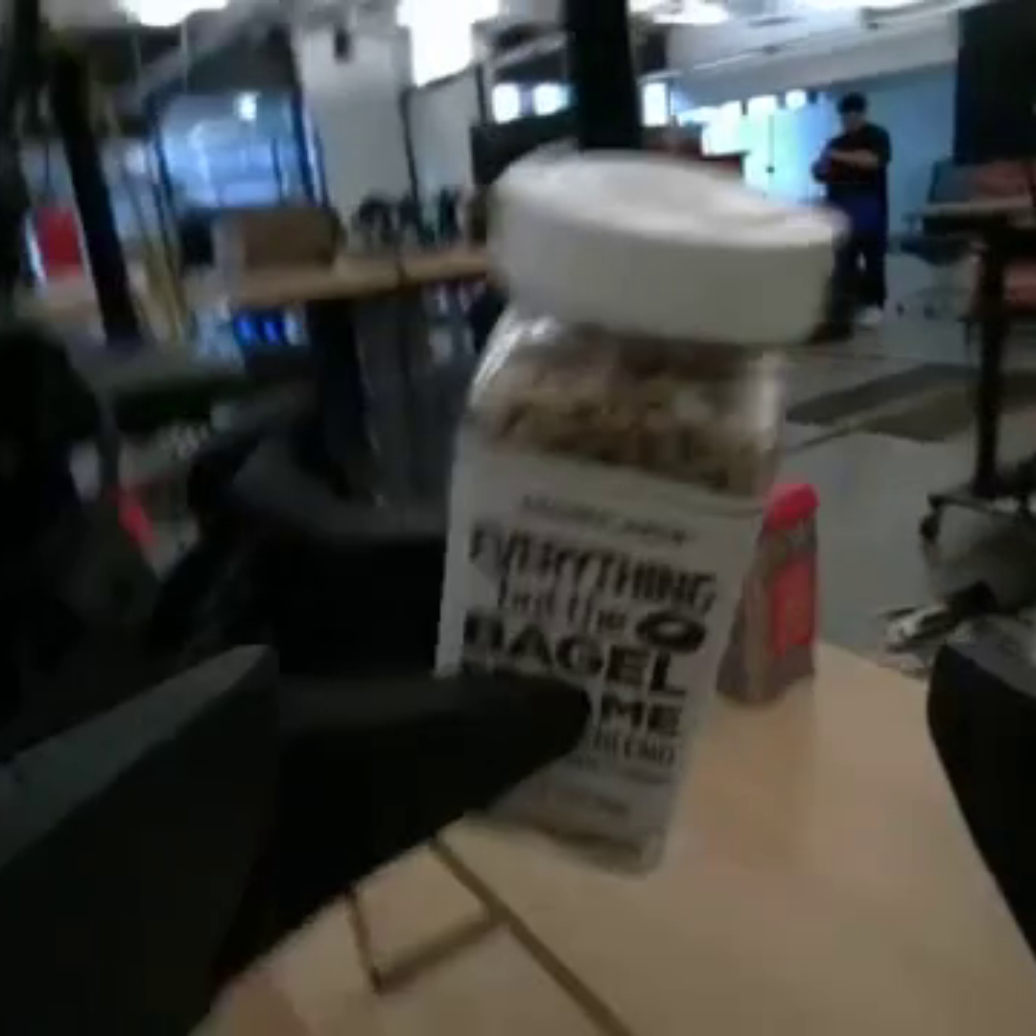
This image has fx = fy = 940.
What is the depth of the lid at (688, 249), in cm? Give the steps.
Physical size ≈ 4.4 cm
Edges: (494, 224), (831, 268)
Size in the image = √((831 − 494)² + (268 − 224)²) = 340 px
Depth = focal length × physical size ÷ size in the image = 940 × 4.4 ÷ 340 = 12.2 cm
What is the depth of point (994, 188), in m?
2.665
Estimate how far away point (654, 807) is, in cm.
15.3
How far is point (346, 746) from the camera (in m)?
0.142
